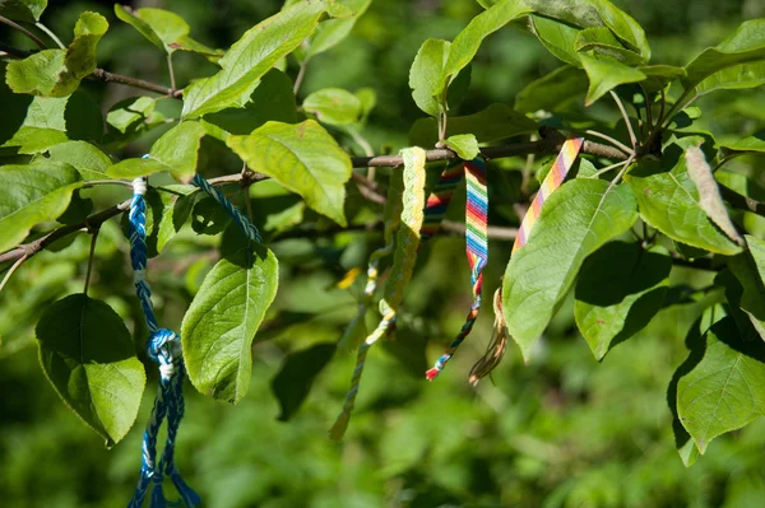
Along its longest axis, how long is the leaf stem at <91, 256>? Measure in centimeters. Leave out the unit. 3.0
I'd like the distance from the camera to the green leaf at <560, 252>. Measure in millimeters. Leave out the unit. 455
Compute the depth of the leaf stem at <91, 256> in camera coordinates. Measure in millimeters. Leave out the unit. 498
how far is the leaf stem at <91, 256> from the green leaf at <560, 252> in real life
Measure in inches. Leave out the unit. 7.8
